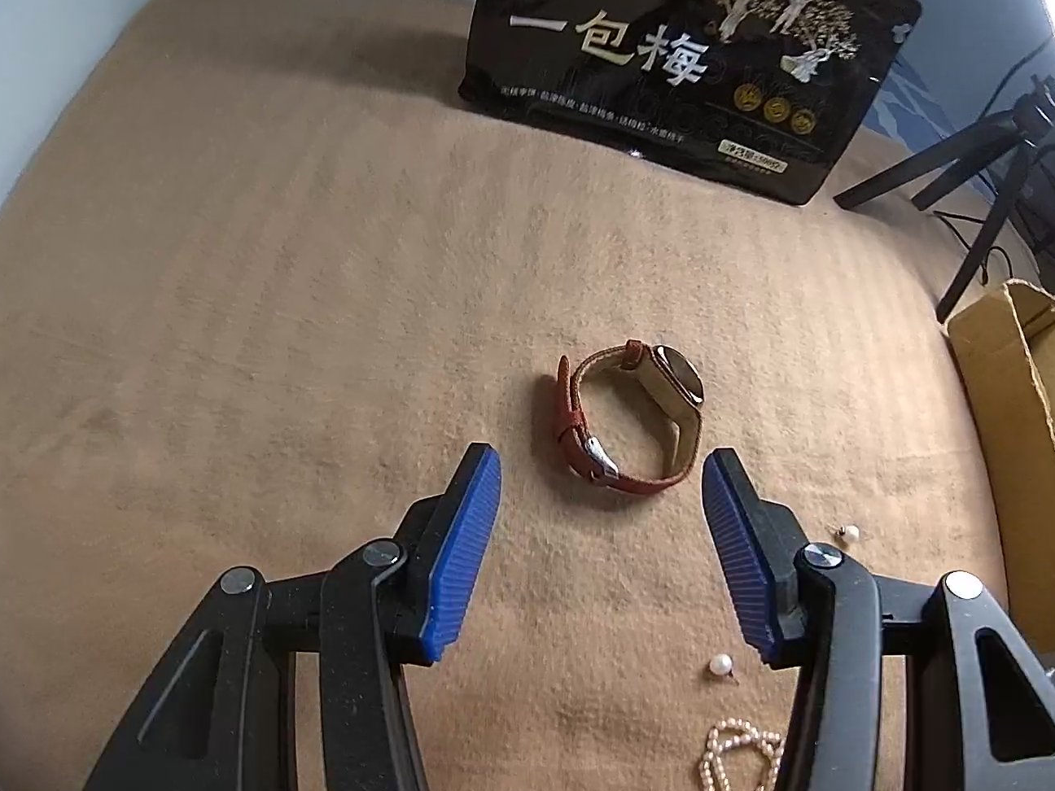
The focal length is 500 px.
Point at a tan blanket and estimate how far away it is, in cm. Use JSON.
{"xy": [267, 277], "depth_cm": 17.6}
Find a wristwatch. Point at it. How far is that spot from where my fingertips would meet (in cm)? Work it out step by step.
Where the fingertips would meet: at (595, 460), depth ≈ 13.1 cm
Wristwatch: at (660, 369), depth ≈ 19.6 cm
Ahead = object depth - fingertip depth = 19.6 - 13.1 = 6.5 cm
Right of the fingertips ≈ 2.5 cm
Down from the fingertips ≈ -1.9 cm
Distance = sqrt(ahead^2 + right^2 + down^2) = sqrt(6.5^2 + 2.5^2 + (-1.9)^2) = 7.2 cm
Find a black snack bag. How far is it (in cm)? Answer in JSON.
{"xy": [651, 17], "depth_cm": 22.8}
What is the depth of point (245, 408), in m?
0.151
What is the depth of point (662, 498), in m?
0.188
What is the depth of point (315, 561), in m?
0.137
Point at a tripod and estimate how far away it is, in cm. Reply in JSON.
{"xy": [1000, 127], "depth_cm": 24.4}
